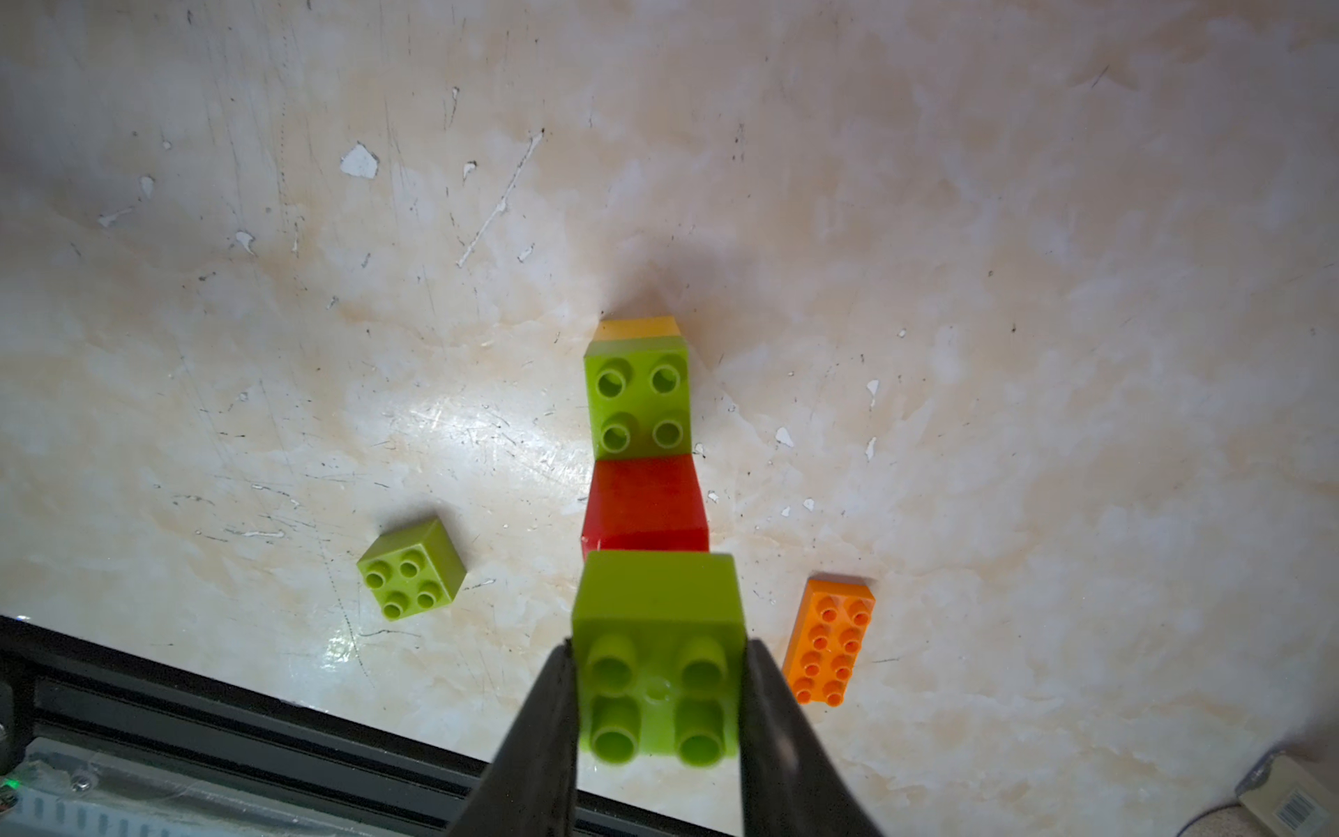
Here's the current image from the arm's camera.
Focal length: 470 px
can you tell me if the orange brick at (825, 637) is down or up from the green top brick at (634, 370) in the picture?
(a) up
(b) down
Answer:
b
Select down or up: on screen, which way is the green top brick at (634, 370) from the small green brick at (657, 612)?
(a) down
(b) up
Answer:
b
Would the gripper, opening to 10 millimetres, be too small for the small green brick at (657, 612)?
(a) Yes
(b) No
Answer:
a
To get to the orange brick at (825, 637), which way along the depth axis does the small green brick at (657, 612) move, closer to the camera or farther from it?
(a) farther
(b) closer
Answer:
a
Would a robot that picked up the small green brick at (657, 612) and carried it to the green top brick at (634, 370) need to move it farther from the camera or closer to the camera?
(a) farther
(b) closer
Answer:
a
